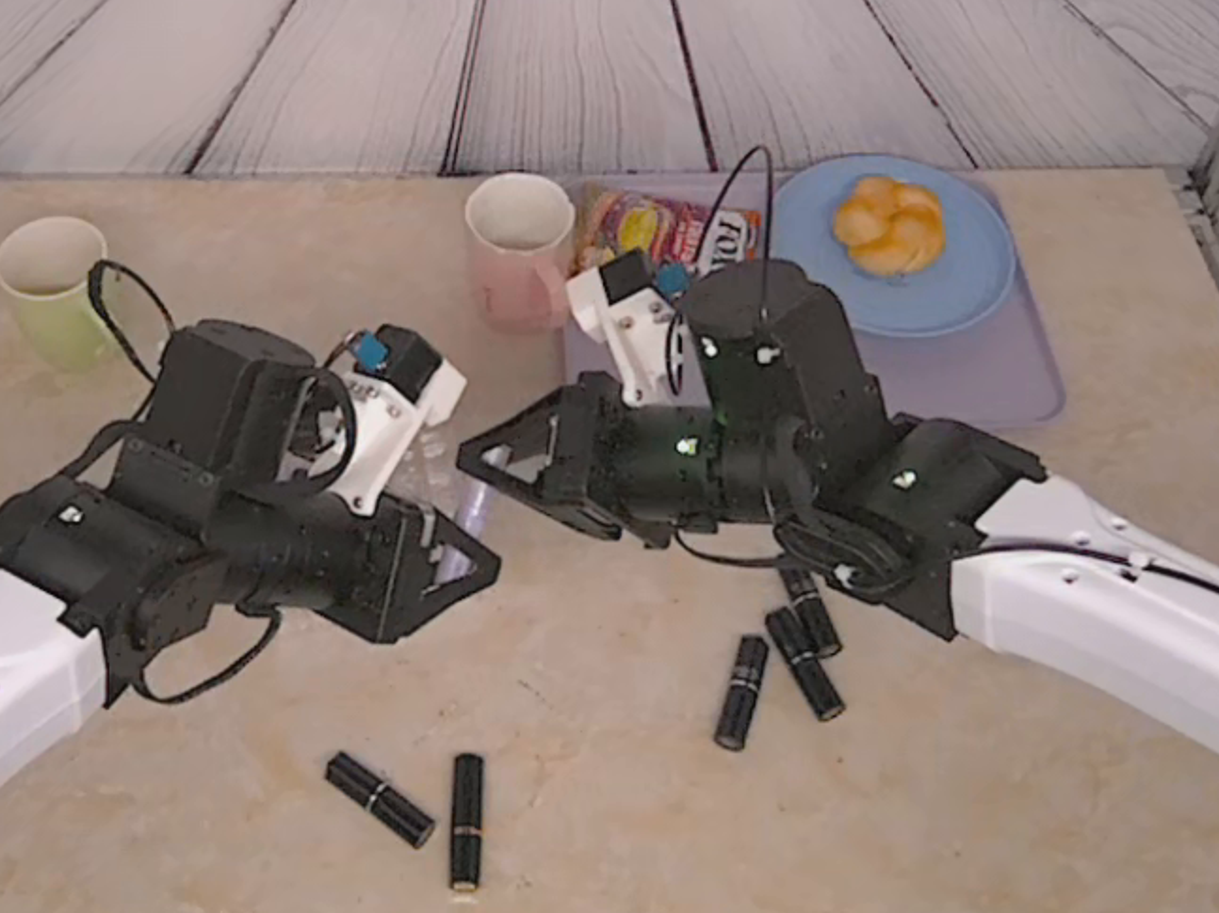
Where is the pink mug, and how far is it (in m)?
(515, 224), 1.072 m
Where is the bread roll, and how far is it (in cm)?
(890, 228), 115.0 cm
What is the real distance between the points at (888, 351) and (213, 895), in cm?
64.4
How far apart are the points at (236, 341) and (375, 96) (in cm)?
60.6
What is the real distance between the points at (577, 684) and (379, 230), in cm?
44.1
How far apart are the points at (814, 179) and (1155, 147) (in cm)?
31.7
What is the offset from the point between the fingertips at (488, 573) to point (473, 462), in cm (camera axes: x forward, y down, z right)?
-1.8, -6.1, -0.8
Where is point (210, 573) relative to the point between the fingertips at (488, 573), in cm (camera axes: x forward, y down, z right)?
-16.5, -3.3, -11.9
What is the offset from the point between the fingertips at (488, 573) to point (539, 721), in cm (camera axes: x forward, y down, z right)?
16.3, 12.9, 3.5
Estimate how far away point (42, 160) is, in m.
1.262
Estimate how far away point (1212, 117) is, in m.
1.228
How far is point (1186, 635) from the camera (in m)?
0.506
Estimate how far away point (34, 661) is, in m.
0.516
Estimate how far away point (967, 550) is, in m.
0.559
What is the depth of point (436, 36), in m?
1.156
